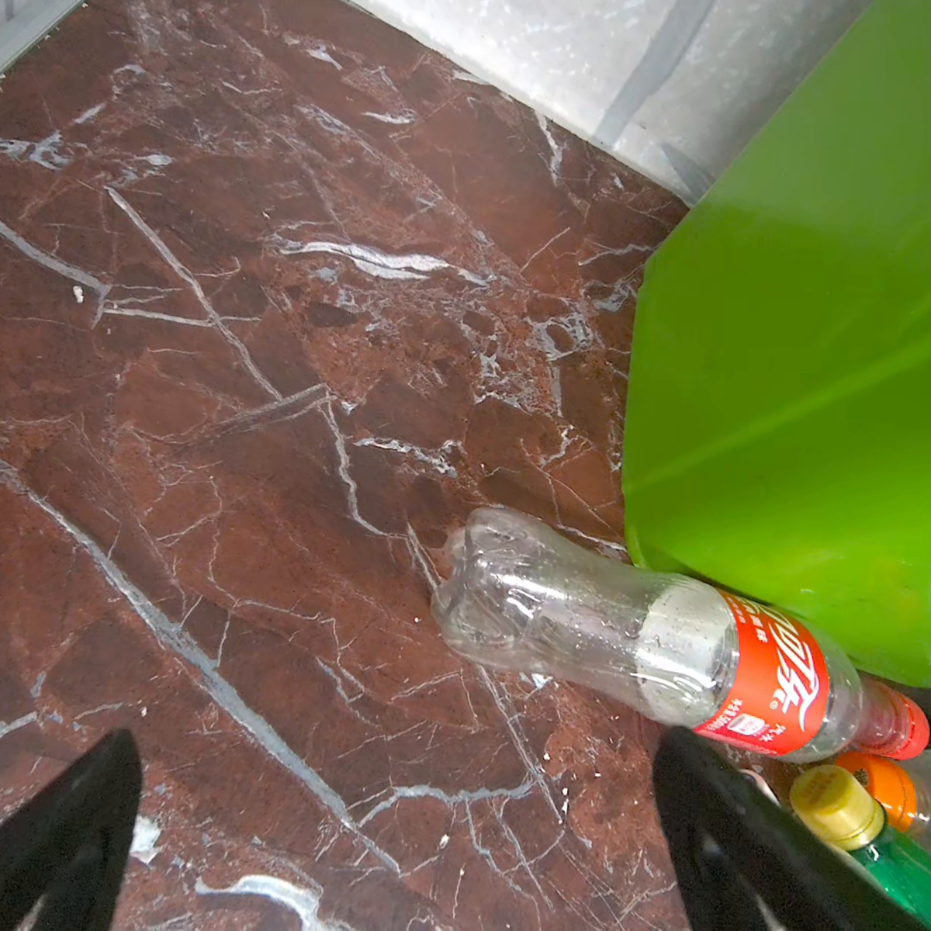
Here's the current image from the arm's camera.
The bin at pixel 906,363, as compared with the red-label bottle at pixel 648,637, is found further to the right in the image.
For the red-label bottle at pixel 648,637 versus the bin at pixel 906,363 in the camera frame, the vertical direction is down.
